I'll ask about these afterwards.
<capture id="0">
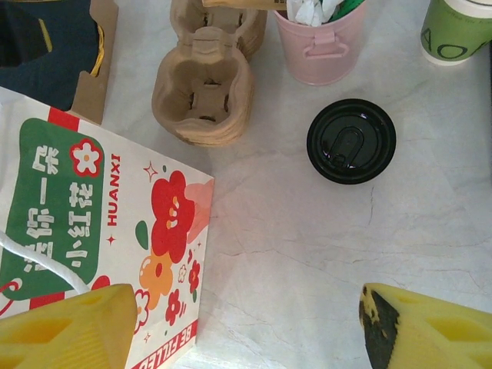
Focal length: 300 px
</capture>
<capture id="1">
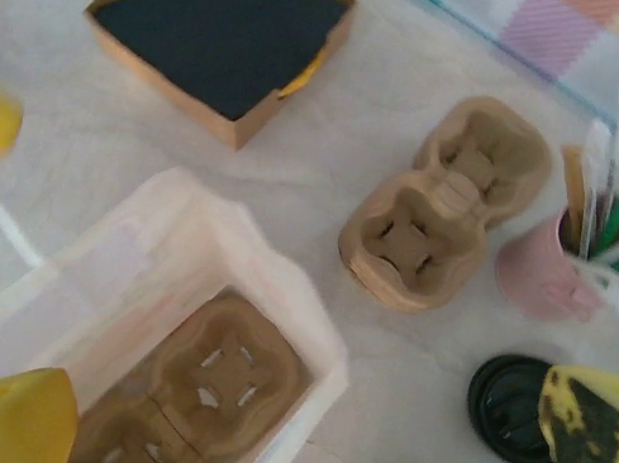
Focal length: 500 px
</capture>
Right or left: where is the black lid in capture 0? Right.
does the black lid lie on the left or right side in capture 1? Right.
